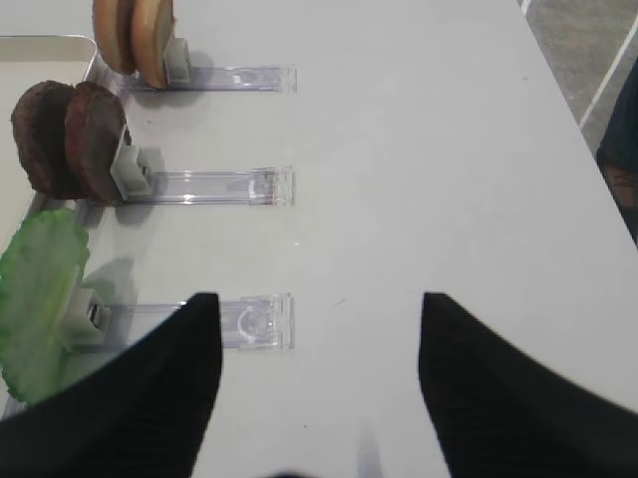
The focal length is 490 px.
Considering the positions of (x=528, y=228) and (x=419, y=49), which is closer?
(x=528, y=228)

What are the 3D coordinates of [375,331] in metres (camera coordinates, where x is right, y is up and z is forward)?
(0.035, -0.071, 0.320)

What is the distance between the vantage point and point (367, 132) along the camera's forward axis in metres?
0.44

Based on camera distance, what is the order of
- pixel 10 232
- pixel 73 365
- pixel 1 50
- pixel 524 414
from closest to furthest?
pixel 524 414 → pixel 73 365 → pixel 10 232 → pixel 1 50

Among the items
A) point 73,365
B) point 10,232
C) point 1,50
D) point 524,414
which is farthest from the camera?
point 1,50

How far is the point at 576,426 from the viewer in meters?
0.06

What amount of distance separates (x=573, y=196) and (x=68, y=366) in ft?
1.29

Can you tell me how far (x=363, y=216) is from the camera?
1.247 feet

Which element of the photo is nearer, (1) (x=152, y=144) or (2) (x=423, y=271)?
(2) (x=423, y=271)

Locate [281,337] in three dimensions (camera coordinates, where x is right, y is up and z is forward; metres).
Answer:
(-0.026, -0.073, 0.314)

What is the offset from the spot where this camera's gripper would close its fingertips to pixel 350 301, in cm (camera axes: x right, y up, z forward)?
(2.0, -2.8, 21.0)

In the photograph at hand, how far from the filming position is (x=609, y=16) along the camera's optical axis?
2.08 m

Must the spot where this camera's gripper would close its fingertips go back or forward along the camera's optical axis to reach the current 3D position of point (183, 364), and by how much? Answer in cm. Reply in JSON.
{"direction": "back", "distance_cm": 3.1}

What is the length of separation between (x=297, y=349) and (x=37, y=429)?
25.5 cm

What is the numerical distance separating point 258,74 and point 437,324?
0.42m

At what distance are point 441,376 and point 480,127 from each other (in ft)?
1.28

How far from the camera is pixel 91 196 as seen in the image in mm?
329

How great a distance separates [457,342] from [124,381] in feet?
0.20

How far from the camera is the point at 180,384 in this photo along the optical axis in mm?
90

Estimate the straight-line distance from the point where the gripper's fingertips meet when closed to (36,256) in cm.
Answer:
18.6

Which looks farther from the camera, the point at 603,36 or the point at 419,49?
the point at 603,36

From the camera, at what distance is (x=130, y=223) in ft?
1.19

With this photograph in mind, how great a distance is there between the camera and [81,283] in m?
0.29

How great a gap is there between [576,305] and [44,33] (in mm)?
542

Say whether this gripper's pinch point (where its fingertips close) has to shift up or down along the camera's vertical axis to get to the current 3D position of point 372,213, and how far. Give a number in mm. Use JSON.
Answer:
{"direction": "up", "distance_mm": 33}

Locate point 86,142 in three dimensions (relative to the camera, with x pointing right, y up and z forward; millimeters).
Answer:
(-146, 50, 303)

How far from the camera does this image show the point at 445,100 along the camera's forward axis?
478mm
